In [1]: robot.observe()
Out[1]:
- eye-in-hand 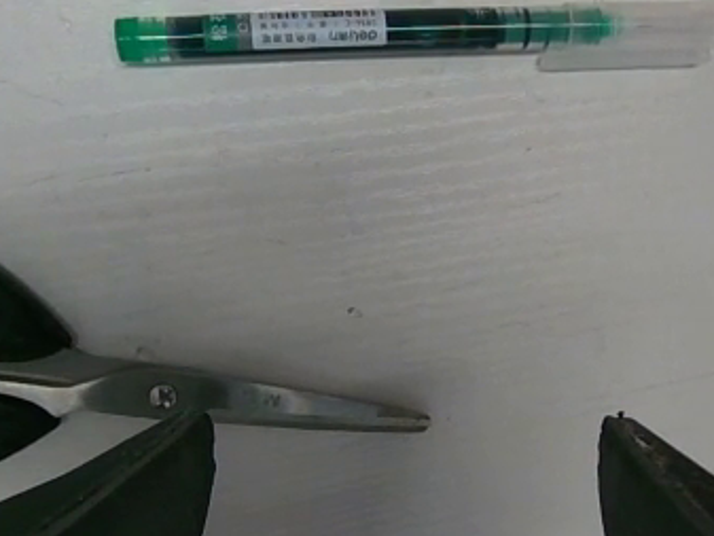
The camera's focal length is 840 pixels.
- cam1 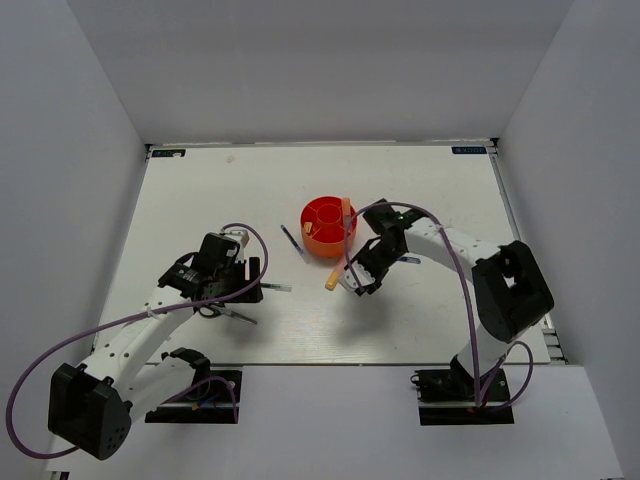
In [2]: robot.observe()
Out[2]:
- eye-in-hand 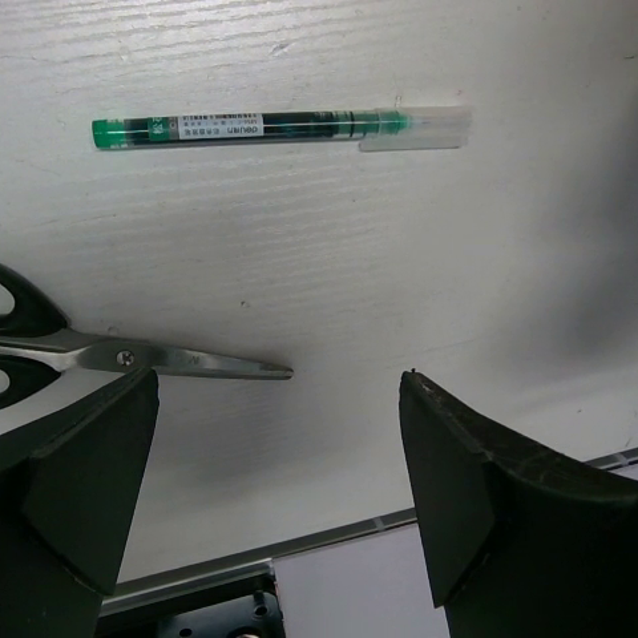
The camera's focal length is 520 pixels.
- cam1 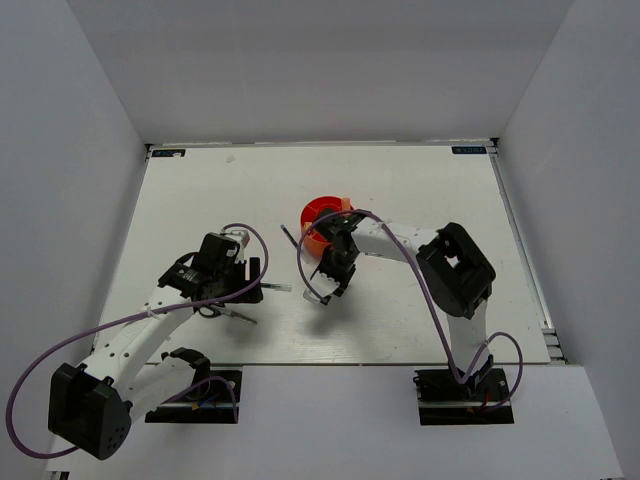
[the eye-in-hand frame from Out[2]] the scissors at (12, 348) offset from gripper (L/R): 0.102 m left.
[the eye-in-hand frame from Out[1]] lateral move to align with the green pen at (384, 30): 0.006 m left.
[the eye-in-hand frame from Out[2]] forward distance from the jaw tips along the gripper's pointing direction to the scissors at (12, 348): 0.035 m.
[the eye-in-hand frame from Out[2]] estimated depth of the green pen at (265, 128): 0.187 m.
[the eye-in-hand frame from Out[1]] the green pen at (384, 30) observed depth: 0.187 m.
